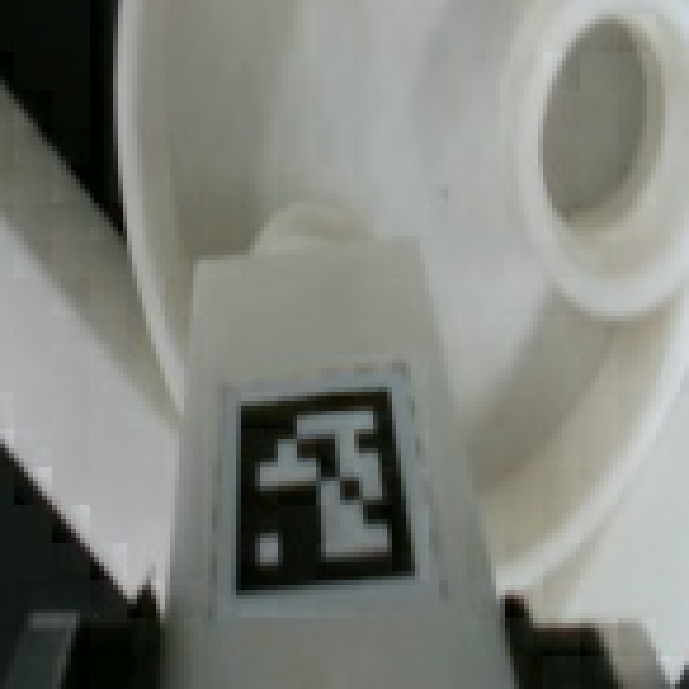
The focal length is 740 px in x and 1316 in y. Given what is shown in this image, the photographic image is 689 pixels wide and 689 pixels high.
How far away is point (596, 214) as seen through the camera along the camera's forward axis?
0.465 feet

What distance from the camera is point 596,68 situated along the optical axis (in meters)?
0.139

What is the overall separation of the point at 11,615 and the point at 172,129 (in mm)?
81

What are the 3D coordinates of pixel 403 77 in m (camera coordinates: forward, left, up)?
(0.143, -0.011, 0.029)

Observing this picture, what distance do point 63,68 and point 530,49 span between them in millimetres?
93

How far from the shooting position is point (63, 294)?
0.128 m

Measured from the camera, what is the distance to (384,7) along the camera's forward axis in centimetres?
14.1

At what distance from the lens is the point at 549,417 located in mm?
144

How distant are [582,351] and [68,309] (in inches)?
3.68

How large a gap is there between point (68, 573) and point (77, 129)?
58 millimetres

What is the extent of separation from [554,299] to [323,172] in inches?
1.82

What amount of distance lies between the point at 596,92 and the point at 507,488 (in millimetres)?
44

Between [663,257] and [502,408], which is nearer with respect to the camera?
[663,257]

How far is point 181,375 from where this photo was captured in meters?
0.131

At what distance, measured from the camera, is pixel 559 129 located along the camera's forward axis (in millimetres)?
142

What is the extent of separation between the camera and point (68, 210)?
14.2 centimetres

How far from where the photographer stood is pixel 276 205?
146 mm

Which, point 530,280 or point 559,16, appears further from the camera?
point 530,280

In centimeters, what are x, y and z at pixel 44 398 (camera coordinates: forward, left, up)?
(13.1, 5.4, -0.6)

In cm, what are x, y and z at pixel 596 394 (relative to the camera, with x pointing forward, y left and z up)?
(13.9, -4.5, -0.5)
